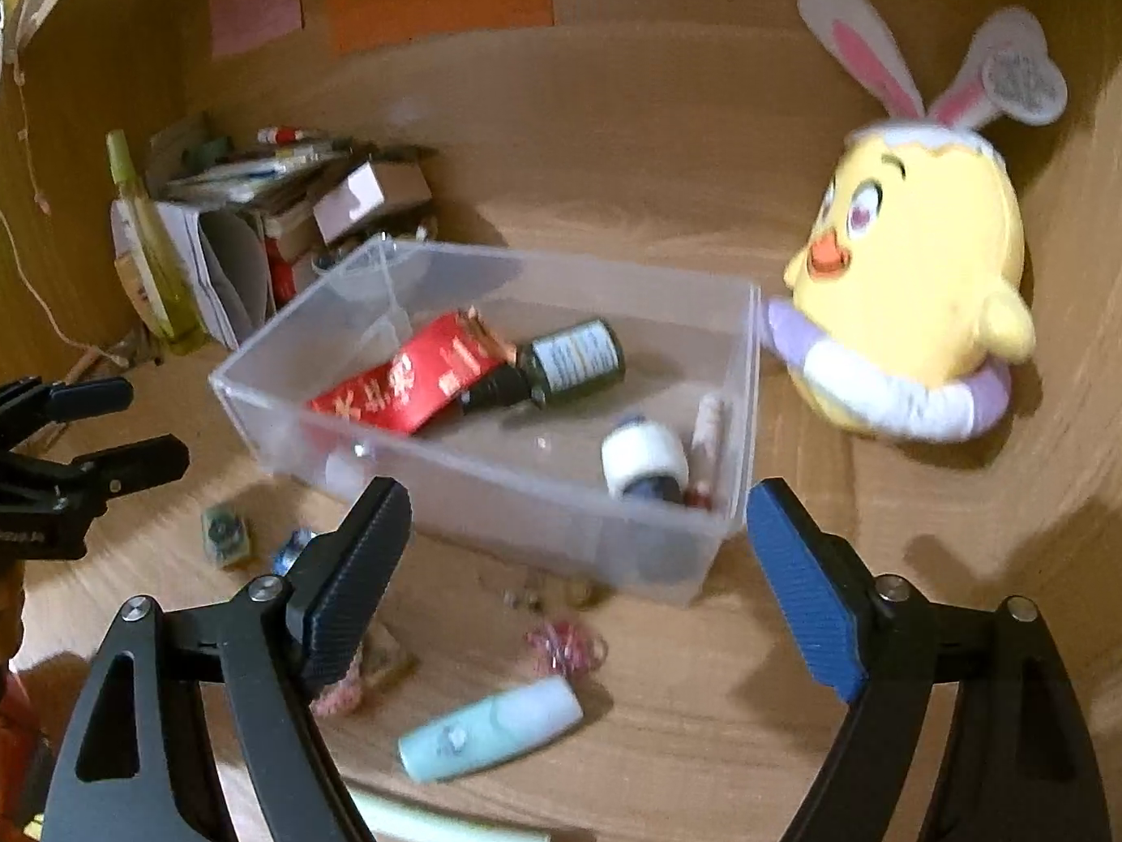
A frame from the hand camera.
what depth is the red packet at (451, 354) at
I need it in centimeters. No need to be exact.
30cm
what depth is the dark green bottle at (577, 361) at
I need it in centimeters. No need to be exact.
28cm
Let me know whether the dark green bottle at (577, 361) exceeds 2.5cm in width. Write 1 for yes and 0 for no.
1
